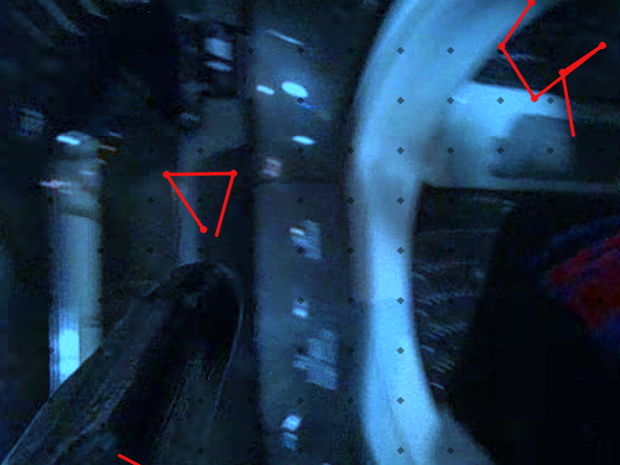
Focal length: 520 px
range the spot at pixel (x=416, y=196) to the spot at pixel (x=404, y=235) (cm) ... 3.8
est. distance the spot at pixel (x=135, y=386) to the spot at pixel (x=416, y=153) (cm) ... 41.3
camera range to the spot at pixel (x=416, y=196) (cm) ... 46.9
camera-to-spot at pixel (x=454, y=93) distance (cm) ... 44.0
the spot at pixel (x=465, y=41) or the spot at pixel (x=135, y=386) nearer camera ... spot at pixel (x=135, y=386)
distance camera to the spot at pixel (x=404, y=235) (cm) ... 46.6
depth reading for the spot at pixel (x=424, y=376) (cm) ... 47.6
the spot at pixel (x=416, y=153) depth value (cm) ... 45.1
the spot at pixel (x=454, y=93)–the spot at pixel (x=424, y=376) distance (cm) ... 26.0
